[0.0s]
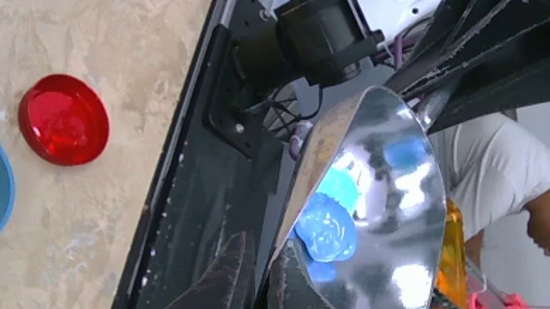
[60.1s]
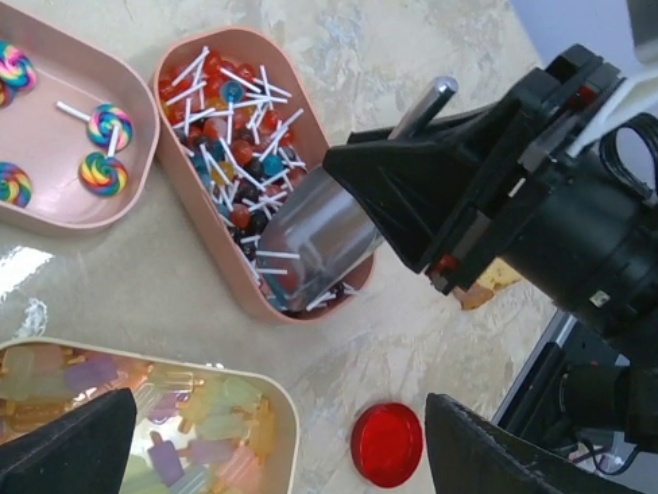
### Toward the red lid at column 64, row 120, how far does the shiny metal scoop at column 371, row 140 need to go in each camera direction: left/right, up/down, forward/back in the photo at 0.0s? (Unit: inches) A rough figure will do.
Left 7 inches, up 1 inch, forward 8 inches.

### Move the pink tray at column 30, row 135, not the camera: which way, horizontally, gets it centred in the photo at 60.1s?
Right.

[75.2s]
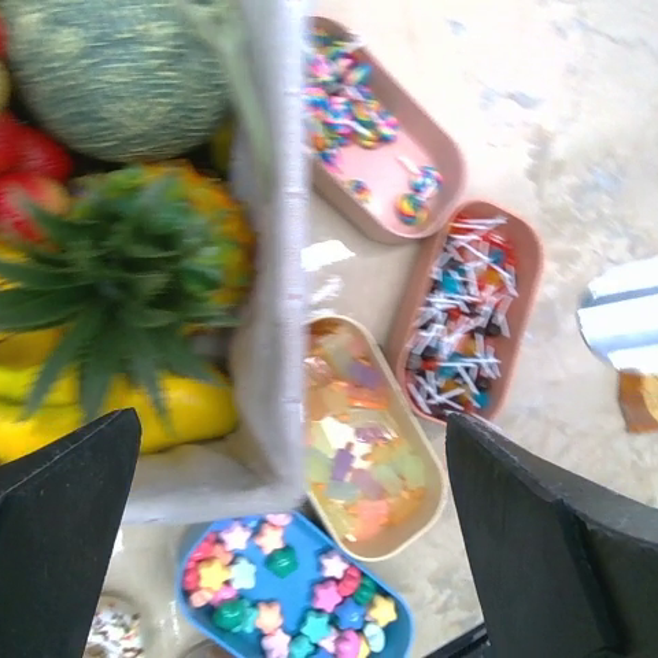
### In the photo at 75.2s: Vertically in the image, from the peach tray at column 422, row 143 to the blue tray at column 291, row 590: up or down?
Down.

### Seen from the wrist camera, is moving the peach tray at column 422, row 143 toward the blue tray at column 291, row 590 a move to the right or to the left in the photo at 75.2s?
Left.

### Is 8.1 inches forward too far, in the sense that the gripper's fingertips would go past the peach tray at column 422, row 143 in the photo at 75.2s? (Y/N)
N.

